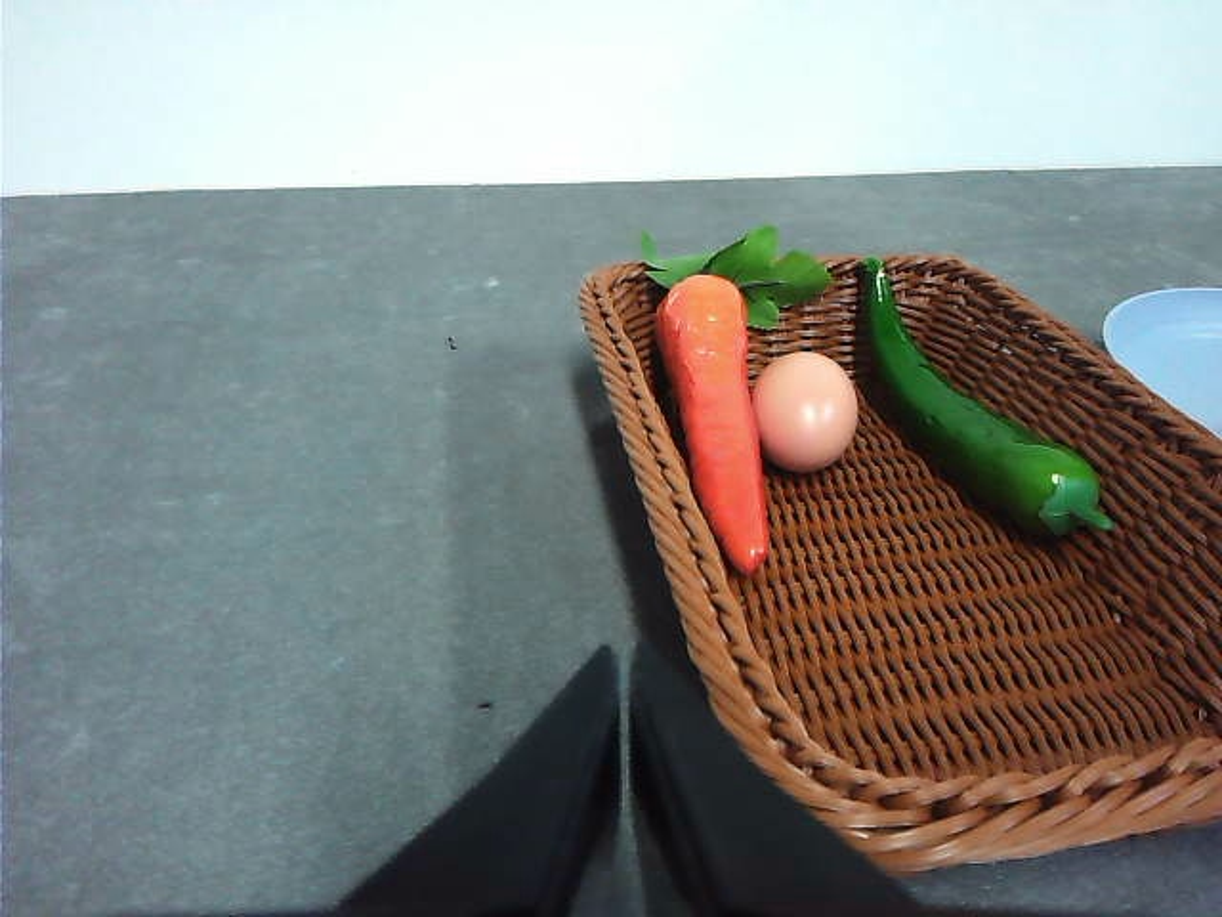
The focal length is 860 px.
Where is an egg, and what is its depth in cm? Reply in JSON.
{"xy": [802, 411], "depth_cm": 33.5}
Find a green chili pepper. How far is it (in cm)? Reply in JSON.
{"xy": [965, 430], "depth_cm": 34.2}
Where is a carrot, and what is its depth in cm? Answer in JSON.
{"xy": [716, 411], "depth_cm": 33.0}
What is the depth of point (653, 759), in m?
0.094
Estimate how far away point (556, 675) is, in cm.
28.0
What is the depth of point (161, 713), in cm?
26.3
